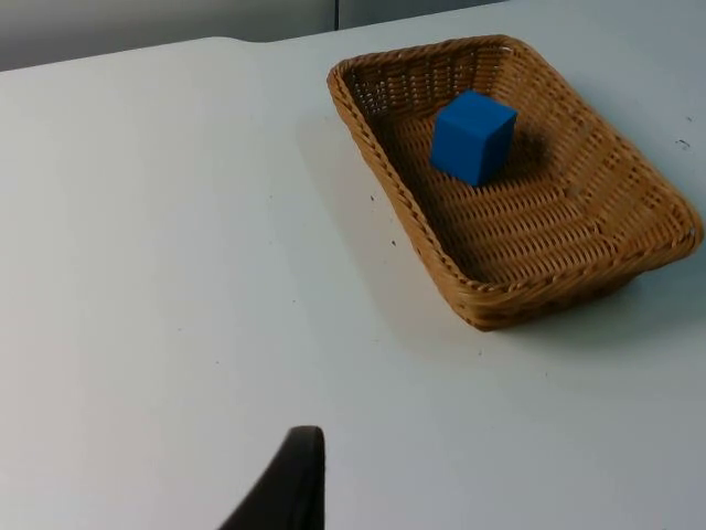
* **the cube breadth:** 72 mm.
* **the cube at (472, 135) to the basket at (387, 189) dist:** 90 mm.
